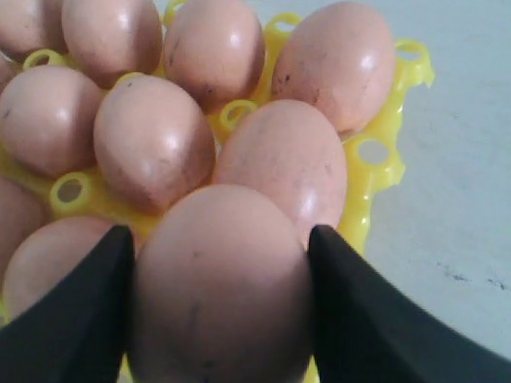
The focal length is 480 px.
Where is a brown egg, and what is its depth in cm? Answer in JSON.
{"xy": [221, 297], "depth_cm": 8.4}
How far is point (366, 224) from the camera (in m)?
0.164
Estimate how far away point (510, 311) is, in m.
0.172
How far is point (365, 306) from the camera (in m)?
0.081
